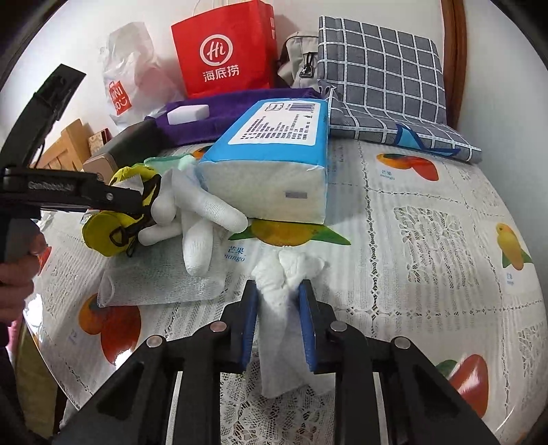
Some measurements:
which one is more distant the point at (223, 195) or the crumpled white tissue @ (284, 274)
The point at (223, 195)
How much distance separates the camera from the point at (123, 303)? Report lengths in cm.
About 11.6 centimetres
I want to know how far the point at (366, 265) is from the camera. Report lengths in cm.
About 13.1 centimetres
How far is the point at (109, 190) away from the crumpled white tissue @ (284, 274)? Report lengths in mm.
About 132 millimetres
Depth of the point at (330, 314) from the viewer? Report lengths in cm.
About 8.5 centimetres
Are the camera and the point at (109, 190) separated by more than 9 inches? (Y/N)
N
